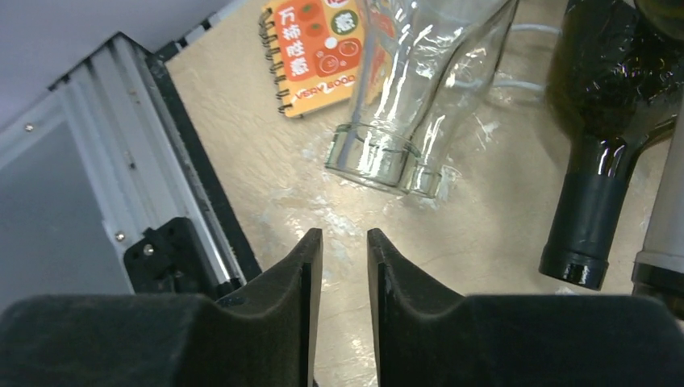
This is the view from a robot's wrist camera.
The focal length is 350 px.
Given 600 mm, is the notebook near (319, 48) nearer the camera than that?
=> yes
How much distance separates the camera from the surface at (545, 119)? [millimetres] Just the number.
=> 237
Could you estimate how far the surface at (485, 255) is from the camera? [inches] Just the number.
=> 9.3
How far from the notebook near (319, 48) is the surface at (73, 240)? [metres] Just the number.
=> 0.287
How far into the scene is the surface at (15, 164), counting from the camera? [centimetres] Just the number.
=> 35.4
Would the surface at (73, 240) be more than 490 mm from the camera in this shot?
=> no
